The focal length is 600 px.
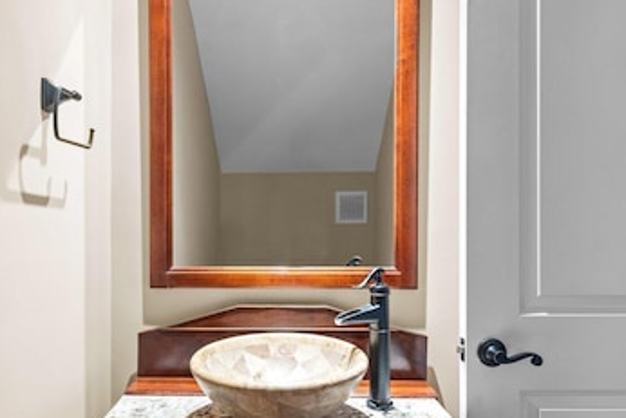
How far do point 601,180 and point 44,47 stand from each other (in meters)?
1.34

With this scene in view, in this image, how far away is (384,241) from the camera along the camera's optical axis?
5.85ft

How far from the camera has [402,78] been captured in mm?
1755

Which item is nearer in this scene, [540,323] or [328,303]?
[540,323]

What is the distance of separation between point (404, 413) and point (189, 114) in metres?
1.02

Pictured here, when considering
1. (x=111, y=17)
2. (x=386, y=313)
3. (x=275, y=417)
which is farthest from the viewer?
(x=111, y=17)

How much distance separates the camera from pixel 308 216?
5.87ft

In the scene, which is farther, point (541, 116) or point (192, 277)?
point (192, 277)

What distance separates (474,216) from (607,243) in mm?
323

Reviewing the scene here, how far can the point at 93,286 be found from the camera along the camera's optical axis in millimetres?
1643

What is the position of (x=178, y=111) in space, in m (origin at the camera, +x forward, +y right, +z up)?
(1.78, -0.41, 0.29)

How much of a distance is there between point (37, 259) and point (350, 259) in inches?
34.0

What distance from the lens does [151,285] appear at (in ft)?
5.81

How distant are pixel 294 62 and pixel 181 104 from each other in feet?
1.17

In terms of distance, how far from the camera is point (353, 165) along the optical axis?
1.79 m

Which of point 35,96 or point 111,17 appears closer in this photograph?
point 35,96

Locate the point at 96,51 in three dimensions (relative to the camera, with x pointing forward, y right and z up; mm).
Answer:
(1663, -610, 443)

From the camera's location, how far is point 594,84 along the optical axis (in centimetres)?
149

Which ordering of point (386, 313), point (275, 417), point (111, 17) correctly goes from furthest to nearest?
point (111, 17) → point (386, 313) → point (275, 417)

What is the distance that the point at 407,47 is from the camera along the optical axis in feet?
5.73

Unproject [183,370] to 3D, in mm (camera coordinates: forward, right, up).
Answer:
(1705, -371, -458)

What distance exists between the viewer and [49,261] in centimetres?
138

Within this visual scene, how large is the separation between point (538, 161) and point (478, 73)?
0.26 m
